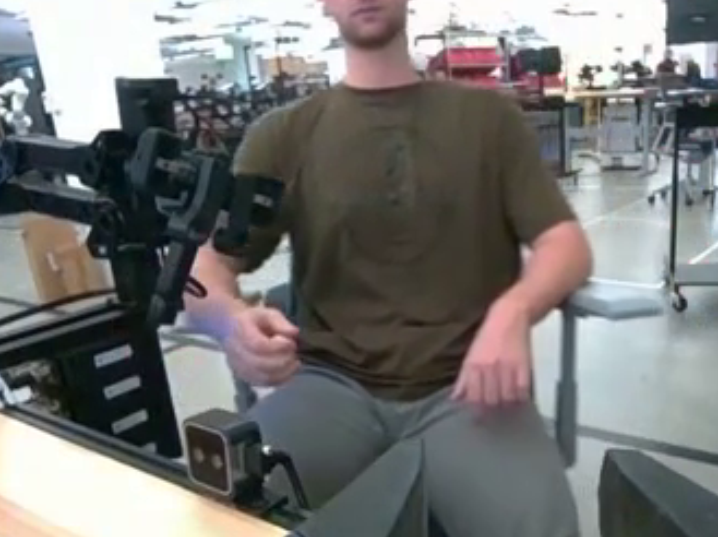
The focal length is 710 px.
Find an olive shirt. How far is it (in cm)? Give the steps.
Position in the image: (422, 193)
Edge pixels: (292, 282), (540, 161)
Span in the image = √((540 − 292)² + (282 − 161)²) = 276 px
Physical span ≈ 35.0 cm
Depth = focal length × physical span / span in the image = 710 × 35.0 / 276 = 90.0 cm
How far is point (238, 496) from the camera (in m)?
0.447
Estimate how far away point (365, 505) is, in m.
0.082
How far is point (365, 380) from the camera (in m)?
0.903
